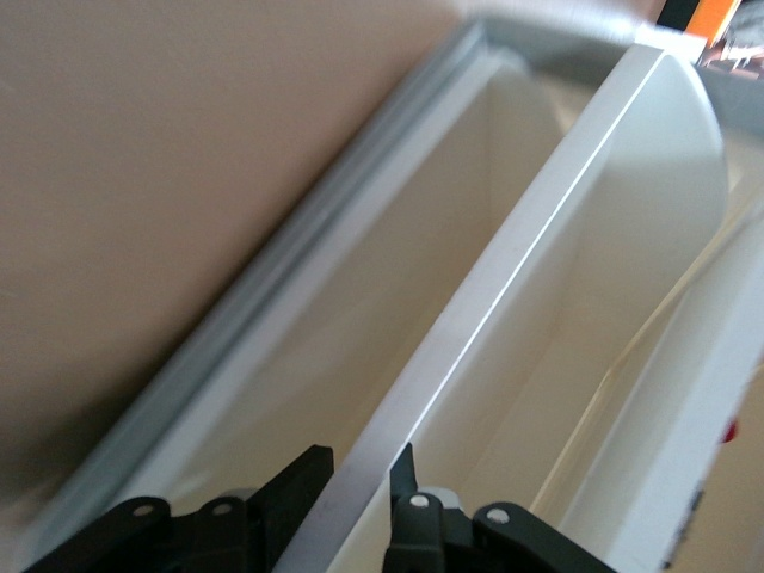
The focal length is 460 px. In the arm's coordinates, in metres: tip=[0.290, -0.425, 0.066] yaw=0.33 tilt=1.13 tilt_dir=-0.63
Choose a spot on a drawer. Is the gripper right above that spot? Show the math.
Drawer: at (501, 299)
Where the gripper would land: (264, 390)
Offset right in the image: about 0.058 m
Offset up in the image: about 0.050 m
Image right, in the arm's axes = (cos(yaw), sin(yaw)) = (cos(0.33), sin(0.33)) = (0.946, 0.324)
Image up, in the arm's axes = (-sin(yaw), cos(yaw)) = (-0.324, 0.946)
Move = offset right * image right + offset up * image up = 0.058 * (0.946, 0.324) + 0.050 * (-0.324, 0.946) = (0.039, 0.066) m
New position = tip + move = (0.290, -0.425) + (0.039, 0.066) = (0.329, -0.359) m
Distance to move = sqrt(0.039^2 + 0.066^2) = 0.077 m
Lined up (within 0.02 m)? 0.077 >= 0.02, so no
